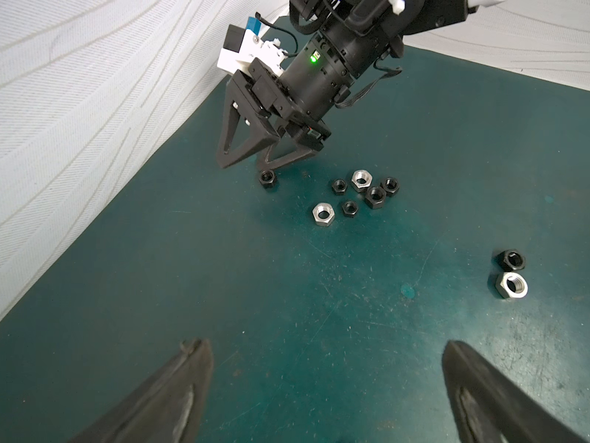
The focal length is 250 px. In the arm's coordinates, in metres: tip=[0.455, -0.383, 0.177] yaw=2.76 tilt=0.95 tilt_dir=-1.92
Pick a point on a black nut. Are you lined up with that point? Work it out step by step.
Black nut: pixel (511, 260)
Where the gripper would land if lowered straight down: (334, 353)
Offset right in the image ≈ 0.190 m
Offset up in the image ≈ 0.082 m
Image right, in the arm's axes = (cos(yaw), sin(yaw)) = (cos(2.76), sin(2.76)) = (-0.928, 0.372)
Image up, in the arm's axes = (-sin(yaw), cos(yaw)) = (-0.372, -0.928)
Move = offset right × image right + offset up × image up = 0.190 × (-0.928, 0.372) + 0.082 × (-0.372, -0.928) = (-0.207, -0.005) m
Goal = tip + move = (0.455, -0.383) + (-0.207, -0.005) = (0.248, -0.388) m
Distance to move = √((-0.207)² + (-0.005)²) = 0.207 m
Lined up (within 0.02 m)? 0.207 ≥ 0.02, so no
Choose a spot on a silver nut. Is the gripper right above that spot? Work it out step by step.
Silver nut: pixel (361, 179)
Where the gripper would land if lowered straight down: (334, 353)
Offset right in the image ≈ 0.037 m
Offset up in the image ≈ 0.183 m
Image right, in the arm's axes = (cos(yaw), sin(yaw)) = (cos(2.76), sin(2.76)) = (-0.928, 0.372)
Image up, in the arm's axes = (-sin(yaw), cos(yaw)) = (-0.372, -0.928)
Move = offset right × image right + offset up × image up = 0.037 × (-0.928, 0.372) + 0.183 × (-0.372, -0.928) = (-0.102, -0.156) m
Goal = tip + move = (0.455, -0.383) + (-0.102, -0.156) = (0.353, -0.539) m
Distance to move = √((-0.102)² + (-0.156)²) = 0.186 m
Lined up (within 0.02 m)? 0.186 ≥ 0.02, so no
